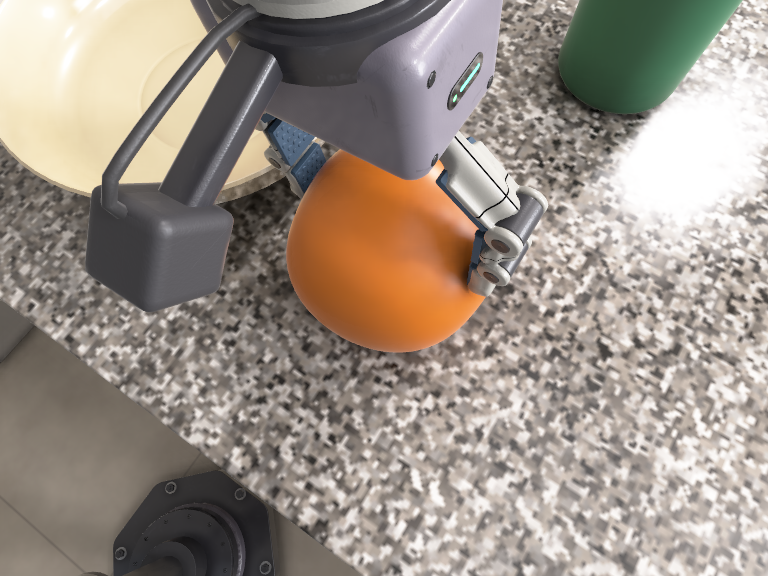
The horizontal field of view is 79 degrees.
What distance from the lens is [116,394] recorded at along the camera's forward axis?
121.6 cm

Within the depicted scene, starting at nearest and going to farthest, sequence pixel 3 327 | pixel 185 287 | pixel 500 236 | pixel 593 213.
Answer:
1. pixel 185 287
2. pixel 500 236
3. pixel 593 213
4. pixel 3 327

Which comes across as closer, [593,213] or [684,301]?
[684,301]

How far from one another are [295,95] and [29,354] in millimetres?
1471

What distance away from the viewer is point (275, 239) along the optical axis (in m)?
0.327

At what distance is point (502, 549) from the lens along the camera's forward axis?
26.0 cm

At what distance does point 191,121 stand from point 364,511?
0.981 feet

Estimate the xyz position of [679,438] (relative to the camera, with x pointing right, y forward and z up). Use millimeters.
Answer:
(173, 276, -88)

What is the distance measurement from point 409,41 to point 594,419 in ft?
0.821

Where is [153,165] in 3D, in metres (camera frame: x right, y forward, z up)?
(-0.164, 0.333, 0.087)

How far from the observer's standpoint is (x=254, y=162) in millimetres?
329

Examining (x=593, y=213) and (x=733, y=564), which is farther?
(x=593, y=213)

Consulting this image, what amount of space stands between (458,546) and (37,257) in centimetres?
33.5

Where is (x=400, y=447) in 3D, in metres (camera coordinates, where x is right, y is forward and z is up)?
(0.010, 0.279, -0.095)

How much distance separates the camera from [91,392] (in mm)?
1220

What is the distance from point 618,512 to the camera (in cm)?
26.4

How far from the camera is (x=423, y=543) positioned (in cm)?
26.2

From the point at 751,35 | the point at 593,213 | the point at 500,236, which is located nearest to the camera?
the point at 500,236

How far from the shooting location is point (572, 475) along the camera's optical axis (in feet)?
0.889

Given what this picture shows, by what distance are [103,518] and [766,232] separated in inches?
53.57

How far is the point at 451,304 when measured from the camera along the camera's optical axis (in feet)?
0.766

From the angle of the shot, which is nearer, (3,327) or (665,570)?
(665,570)

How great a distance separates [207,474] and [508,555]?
101.3cm
